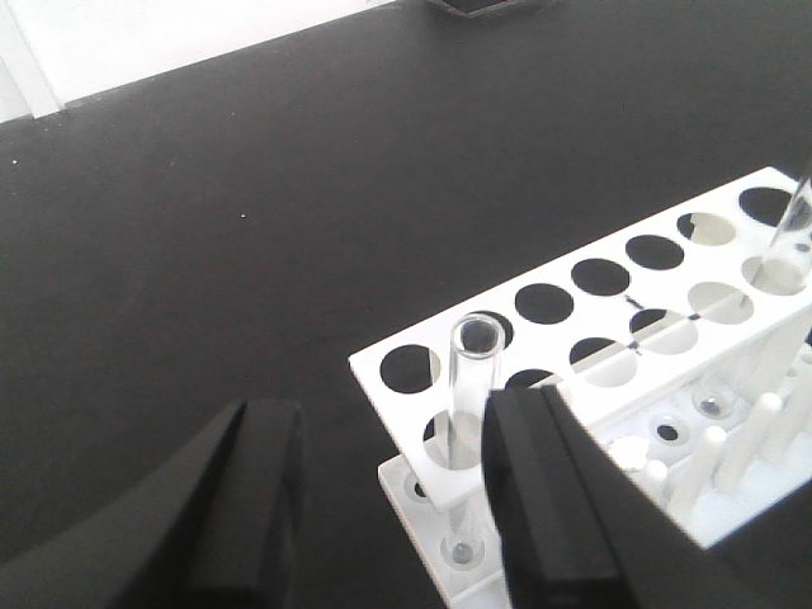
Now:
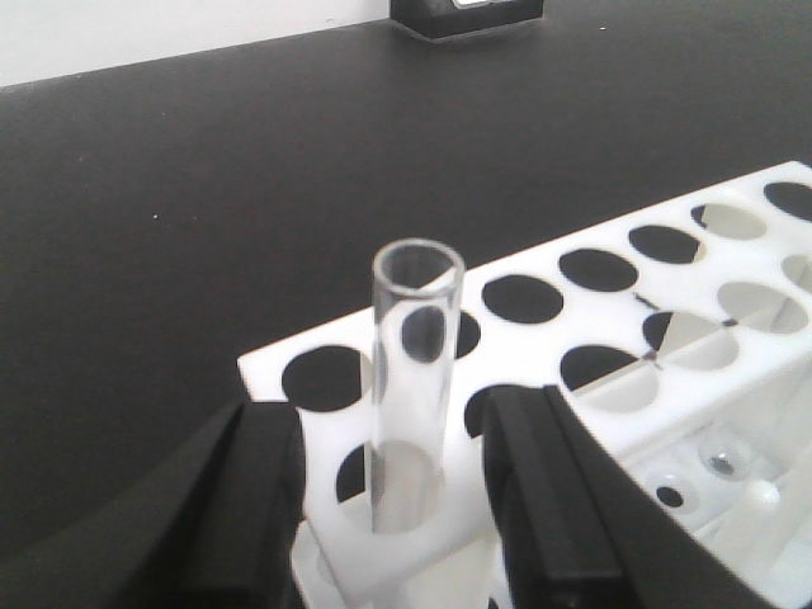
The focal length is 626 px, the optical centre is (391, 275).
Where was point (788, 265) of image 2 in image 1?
[746, 266]
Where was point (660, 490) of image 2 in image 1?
[660, 428]
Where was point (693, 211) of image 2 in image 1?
[679, 220]
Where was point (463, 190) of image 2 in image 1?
[500, 175]
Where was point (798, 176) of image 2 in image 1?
[770, 181]
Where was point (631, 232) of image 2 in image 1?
[628, 243]
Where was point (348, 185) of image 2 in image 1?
[400, 176]
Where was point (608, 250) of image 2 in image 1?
[610, 259]
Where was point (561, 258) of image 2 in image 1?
[574, 267]
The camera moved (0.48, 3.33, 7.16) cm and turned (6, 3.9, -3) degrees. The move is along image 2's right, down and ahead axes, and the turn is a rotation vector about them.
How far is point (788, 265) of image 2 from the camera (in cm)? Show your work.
Same point in image 1: (746, 266)
Lens distortion: small
With the camera's turn undone = (746, 266) rotated by (-6, -3.9, 3) degrees = (692, 348)
Shift in x = 692 − 788 = -96 px
Pixels from centre = 692 − 391 = 301 px
Depth = (focal length × move right − pixels from centre × move ahead) / shift = (626 × 0.48 − 301 × 7.16) / (-96) = (300.48 − 2155.16) / (-96) = -1854.68 / (-96) = 19.3 cm
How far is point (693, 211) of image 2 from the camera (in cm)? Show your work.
Same point in image 1: (679, 220)
Lens distortion: small
With the camera's turn undone = (679, 220) rotated by (-6, -3.9, 3) degrees = (629, 300)
Shift in y = 300 − 211 = 89 px
Pixels from centre = 300 − 275 = 25 px
Depth = (focal length × move down − pixels from centre × move ahead) / shift = (626 × 3.33 − 25 × 7.16) / 89 = (2084.58 − 179) / 89 = 1905.58 / 89 = 21.4 cm
